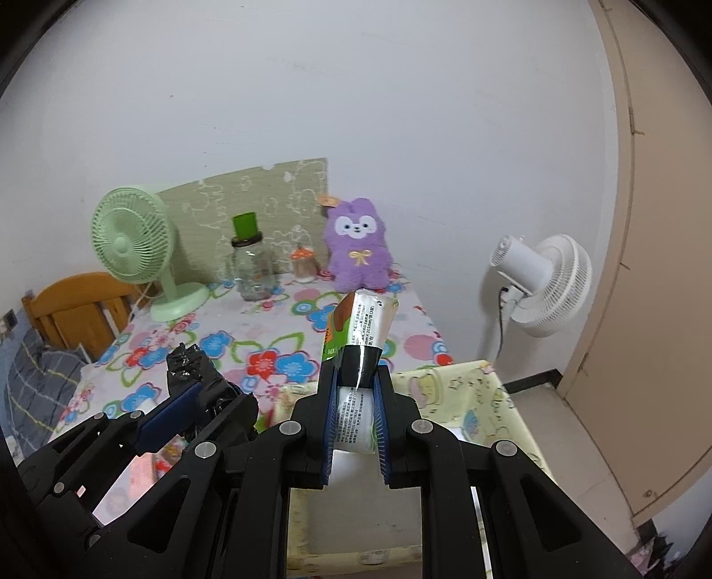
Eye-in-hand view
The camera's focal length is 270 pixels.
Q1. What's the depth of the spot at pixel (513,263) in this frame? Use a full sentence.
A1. Looking through the camera, the spot at pixel (513,263) is about 0.571 meters away.

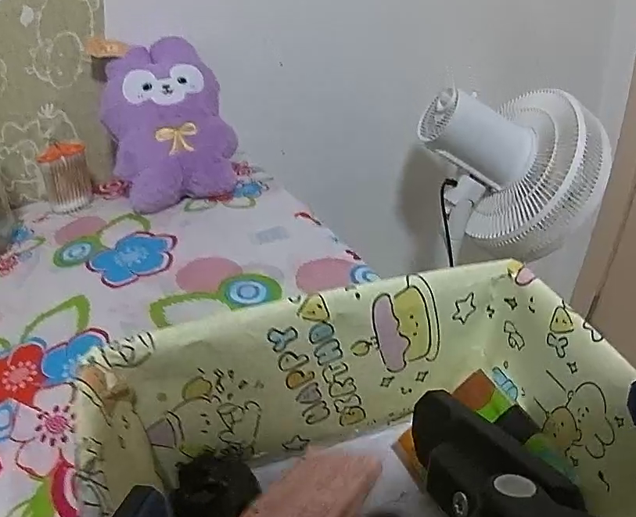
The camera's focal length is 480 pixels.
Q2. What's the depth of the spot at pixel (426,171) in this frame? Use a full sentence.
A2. Looking through the camera, the spot at pixel (426,171) is about 0.841 meters away.

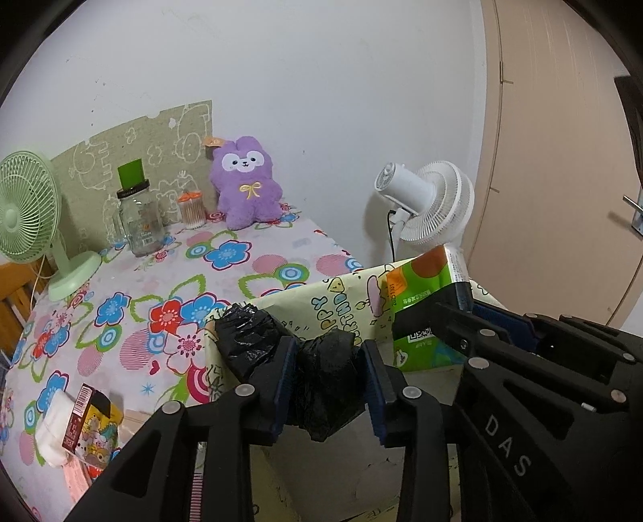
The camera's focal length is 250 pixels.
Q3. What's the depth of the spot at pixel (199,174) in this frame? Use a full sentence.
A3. Looking through the camera, the spot at pixel (199,174) is about 0.496 meters away.

